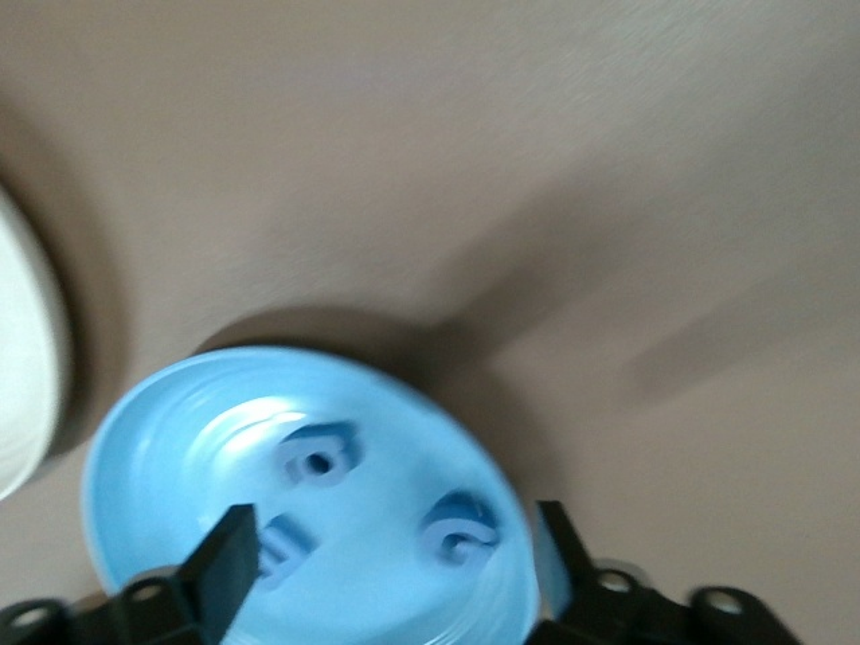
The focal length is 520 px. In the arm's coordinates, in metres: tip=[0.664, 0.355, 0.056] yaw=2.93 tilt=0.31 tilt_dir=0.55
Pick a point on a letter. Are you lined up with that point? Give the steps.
Letter: pixel (457, 526)
Going straight down, the gripper lands at: (425, 450)
Error right in the picture ~ 0.013 m
Error up in the picture ~ -0.025 m
Picture right, in the arm's axes = (cos(yaw), sin(yaw)) = (cos(2.93), sin(2.93)) = (-0.978, 0.210)
Picture up, in the arm's axes = (-sin(yaw), cos(yaw)) = (-0.210, -0.978)
Move = error right * picture right + error up * picture up = 0.013 * (-0.978, 0.210) + (-0.025) * (-0.210, -0.978) = (-0.007, 0.027) m
Target = tip + move = (0.664, 0.355) + (-0.007, 0.027) = (0.657, 0.382) m
Distance to move = sqrt((-0.007)**2 + 0.027**2) = 0.028 m
Lined up (within 0.02 m)? 0.028 >= 0.02, so no
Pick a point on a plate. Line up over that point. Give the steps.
Plate: pixel (176, 444)
Going straight down, the gripper lands at: (425, 450)
Error right in the picture ~ -0.104 m
Error up in the picture ~ -0.004 m
Picture right, in the arm's axes = (cos(yaw), sin(yaw)) = (cos(2.93), sin(2.93)) = (-0.978, 0.210)
Picture up, in the arm's axes = (-sin(yaw), cos(yaw)) = (-0.210, -0.978)
Move = error right * picture right + error up * picture up = -0.104 * (-0.978, 0.210) + (-0.004) * (-0.210, -0.978) = (0.103, -0.018) m
Target = tip + move = (0.664, 0.355) + (0.103, -0.018) = (0.767, 0.337) m
Distance to move = sqrt(0.103**2 + (-0.018)**2) = 0.105 m
Lined up to begin with (within 0.02 m)? 0.105 >= 0.02, so no
